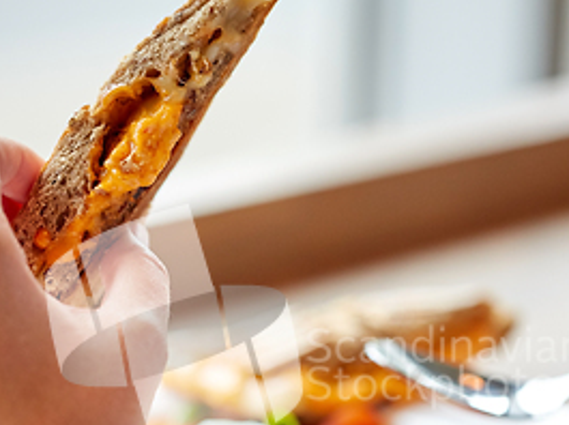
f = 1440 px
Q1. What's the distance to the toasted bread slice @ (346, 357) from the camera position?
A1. 52.3 cm

